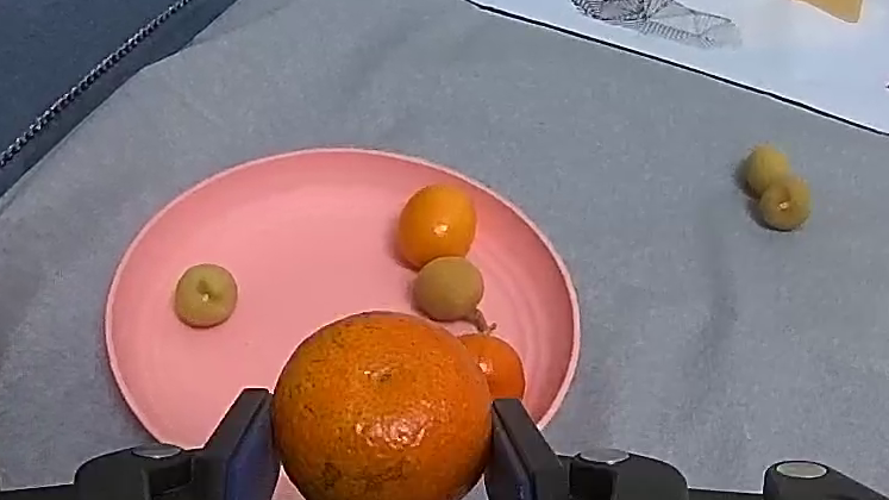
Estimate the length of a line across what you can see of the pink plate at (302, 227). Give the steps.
True size ~ 19.8 cm
Edge pixels: (106, 309), (570, 277)
Size in the image = sqrt((570 - 106)**2 + (309 - 277)**2) = 465 px
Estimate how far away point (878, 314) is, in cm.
39.5
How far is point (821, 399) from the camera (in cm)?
35.7
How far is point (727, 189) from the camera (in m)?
0.47
